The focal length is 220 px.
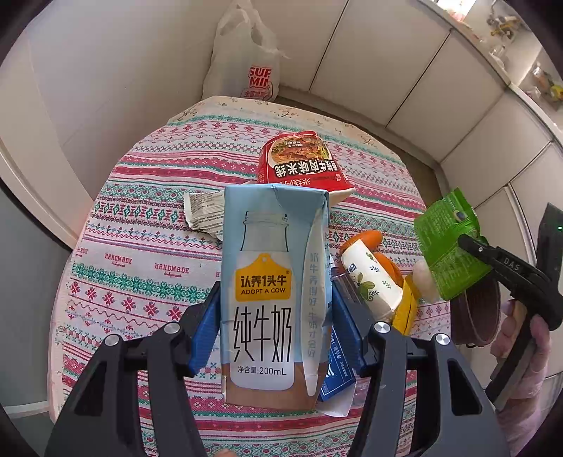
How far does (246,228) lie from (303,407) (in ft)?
0.320

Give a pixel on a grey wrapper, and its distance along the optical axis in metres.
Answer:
(204, 214), 0.250 metres

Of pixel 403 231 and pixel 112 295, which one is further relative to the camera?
pixel 403 231

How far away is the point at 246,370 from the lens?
0.091 metres

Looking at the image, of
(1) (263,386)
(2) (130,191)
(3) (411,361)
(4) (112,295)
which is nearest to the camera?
(3) (411,361)

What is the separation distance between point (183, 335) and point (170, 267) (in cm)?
17.6

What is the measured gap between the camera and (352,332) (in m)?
0.073

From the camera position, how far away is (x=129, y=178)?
0.855 ft

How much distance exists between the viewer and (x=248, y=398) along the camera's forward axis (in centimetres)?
8.6

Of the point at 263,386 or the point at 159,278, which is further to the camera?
the point at 159,278

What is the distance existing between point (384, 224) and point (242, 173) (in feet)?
0.798

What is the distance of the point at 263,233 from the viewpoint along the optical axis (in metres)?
0.101

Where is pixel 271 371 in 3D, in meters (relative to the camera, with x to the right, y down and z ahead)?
(-0.003, 0.068, 0.091)

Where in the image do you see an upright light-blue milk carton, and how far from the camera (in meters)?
[267, 299], 0.098 meters

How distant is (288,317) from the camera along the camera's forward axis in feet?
0.319

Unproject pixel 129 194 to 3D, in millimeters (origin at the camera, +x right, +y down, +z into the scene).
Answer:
(-205, -53, 247)

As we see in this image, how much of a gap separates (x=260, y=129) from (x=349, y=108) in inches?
28.64

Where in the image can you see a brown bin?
(475, 316)

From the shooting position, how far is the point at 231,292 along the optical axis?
0.097 m

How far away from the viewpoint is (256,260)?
3.93 inches
